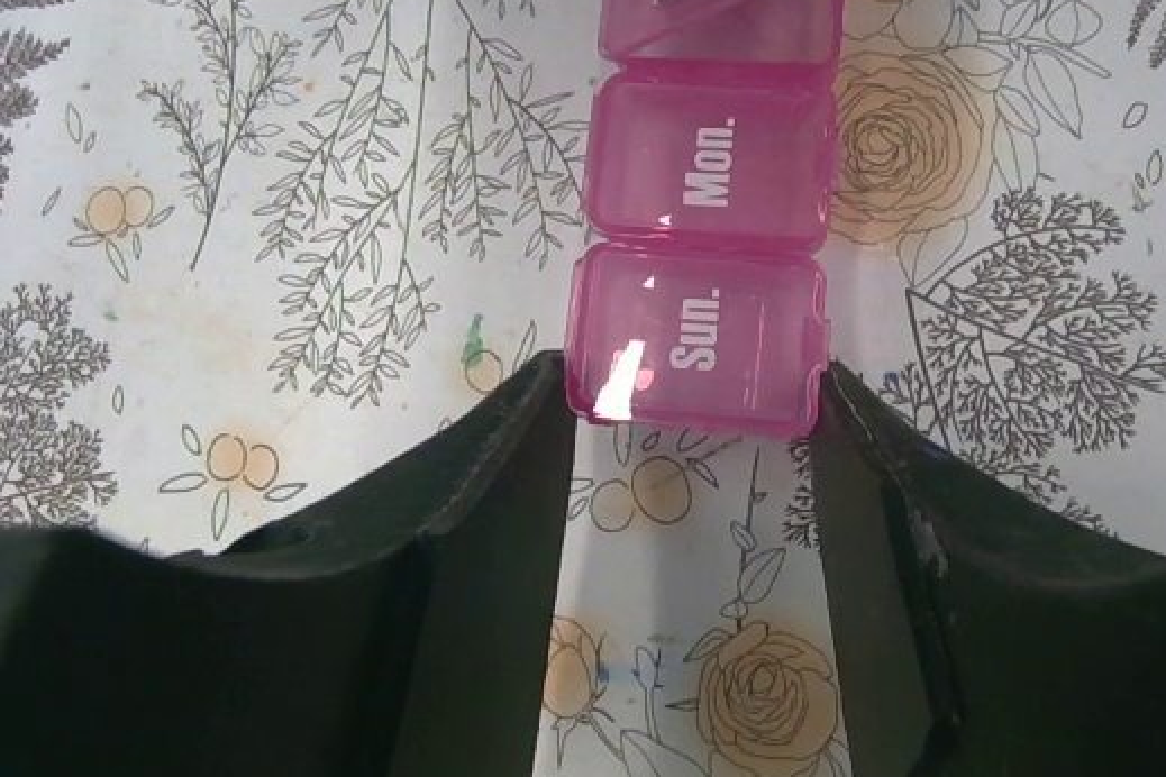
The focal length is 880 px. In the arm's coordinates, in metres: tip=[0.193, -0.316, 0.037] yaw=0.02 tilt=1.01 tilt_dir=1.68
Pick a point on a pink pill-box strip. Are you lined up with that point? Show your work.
Pink pill-box strip: at (697, 306)
Spot straight below the gripper: (693, 377)
Error right in the image ≈ 0.003 m
Error up in the image ≈ 0.011 m
Image right, in the arm's axes = (cos(yaw), sin(yaw)) = (cos(0.02), sin(0.02)) = (1.000, 0.020)
Image up, in the arm's axes = (-sin(yaw), cos(yaw)) = (-0.020, 1.000)
Move = error right × image right + error up × image up = 0.003 × (1.000, 0.020) + 0.011 × (-0.020, 1.000) = (0.003, 0.011) m
Target = tip + move = (0.193, -0.316) + (0.003, 0.011) = (0.196, -0.305) m
Distance to move = √(0.003² + 0.011²) = 0.011 m
Lined up (within 0.02 m)? 0.011 < 0.02, so yes
